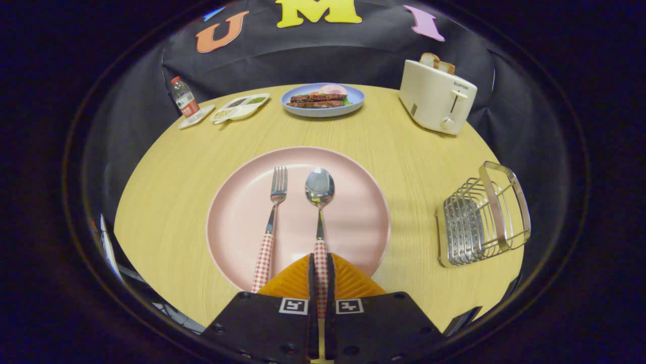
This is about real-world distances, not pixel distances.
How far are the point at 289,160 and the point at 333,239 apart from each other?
13.1 cm

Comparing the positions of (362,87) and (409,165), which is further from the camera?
(362,87)

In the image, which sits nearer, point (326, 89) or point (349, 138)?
point (349, 138)

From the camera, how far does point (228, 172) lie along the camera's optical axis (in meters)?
0.222

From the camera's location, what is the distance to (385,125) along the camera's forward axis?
0.991 feet

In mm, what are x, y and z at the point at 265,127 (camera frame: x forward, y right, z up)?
(300, -128, 136)

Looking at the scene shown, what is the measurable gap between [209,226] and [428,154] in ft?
1.150

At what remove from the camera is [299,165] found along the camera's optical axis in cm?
21.4

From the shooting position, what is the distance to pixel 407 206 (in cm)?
18.1

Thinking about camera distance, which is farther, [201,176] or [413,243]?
[201,176]

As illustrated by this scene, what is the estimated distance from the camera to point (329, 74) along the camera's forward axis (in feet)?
1.671

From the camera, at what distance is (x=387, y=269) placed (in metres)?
0.133

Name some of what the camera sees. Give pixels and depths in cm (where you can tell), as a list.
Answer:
- wire cutlery holder (479, 222)
- fork (272, 212): 17.0 cm
- white toaster (436, 96): 20.9 cm
- white divided dish (242, 107): 34.2 cm
- pink plate (353, 222): 16.5 cm
- small water bottle (183, 97)

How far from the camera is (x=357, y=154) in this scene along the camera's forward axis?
243mm

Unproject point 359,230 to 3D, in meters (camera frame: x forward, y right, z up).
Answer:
(0.159, 0.033, -0.053)

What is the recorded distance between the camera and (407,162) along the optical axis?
23.2 centimetres

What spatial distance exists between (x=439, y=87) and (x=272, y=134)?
34.0 cm

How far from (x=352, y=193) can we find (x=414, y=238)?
9.5 cm
